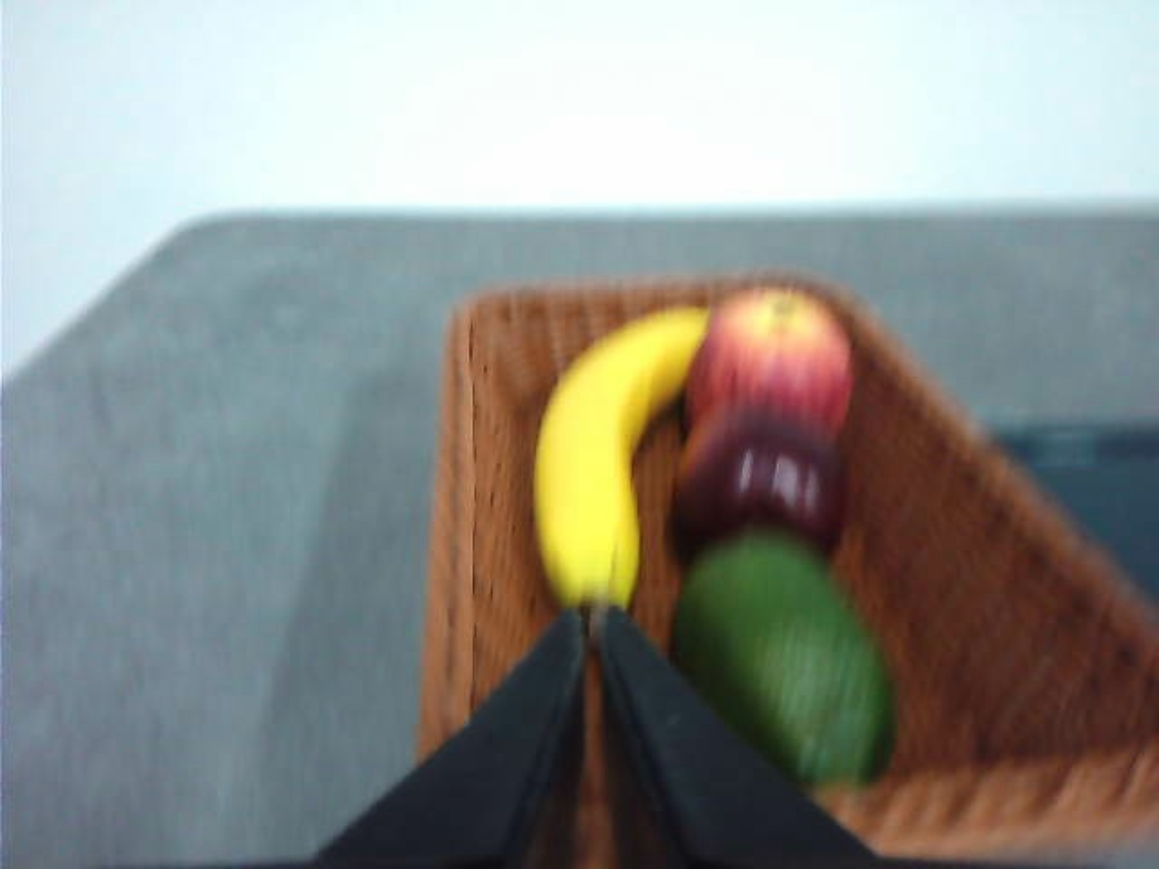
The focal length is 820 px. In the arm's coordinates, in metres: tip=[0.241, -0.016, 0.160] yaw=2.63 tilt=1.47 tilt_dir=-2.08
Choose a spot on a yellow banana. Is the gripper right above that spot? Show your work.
Yellow banana: at (605, 399)
Spot straight below the gripper: below the picture
Gap right in the picture ≈ 0.004 m
Gap up in the picture ≈ 0.217 m
Picture right, in the arm's axes = (cos(yaw), sin(yaw)) = (cos(2.63), sin(2.63)) = (-0.872, 0.490)
Picture up, in the arm's axes = (-sin(yaw), cos(yaw)) = (-0.490, -0.872)
Move = gap right * picture right + gap up * picture up = 0.004 * (-0.872, 0.490) + 0.217 * (-0.490, -0.872) = (-0.110, -0.187) m
New position = tip + move = (0.241, -0.016) + (-0.110, -0.187) = (0.131, -0.203) m
Distance to move = sqrt((-0.110)^2 + (-0.187)^2) = 0.217 m
Lined up (within 0.02 m)? 0.217 >= 0.02, so no
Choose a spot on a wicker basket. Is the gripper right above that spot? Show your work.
Wicker basket: at (1016, 638)
Spot straight below the gripper: below the picture
Gap right in the picture ≈ 0.127 m
Gap up in the picture ≈ 0.100 m
Picture right, in the arm's axes = (cos(yaw), sin(yaw)) = (cos(2.63), sin(2.63)) = (-0.872, 0.490)
Picture up, in the arm's axes = (-sin(yaw), cos(yaw)) = (-0.490, -0.872)
Move = gap right * picture right + gap up * picture up = 0.127 * (-0.872, 0.490) + 0.100 * (-0.490, -0.872) = (-0.160, -0.025) m
New position = tip + move = (0.241, -0.016) + (-0.160, -0.025) = (0.081, -0.041) m
Distance to move = sqrt((-0.160)^2 + (-0.025)^2) = 0.162 m
Lined up (within 0.02 m)? 0.162 >= 0.02, so no
